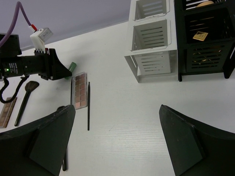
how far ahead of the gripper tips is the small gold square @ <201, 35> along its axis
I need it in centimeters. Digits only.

19.5

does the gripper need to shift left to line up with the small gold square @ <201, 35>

No

